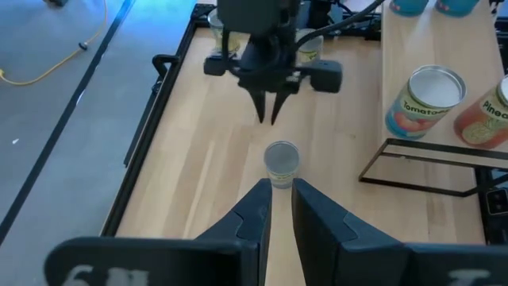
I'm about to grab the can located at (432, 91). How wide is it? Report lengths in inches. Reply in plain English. I'd put it at 2.5 in.
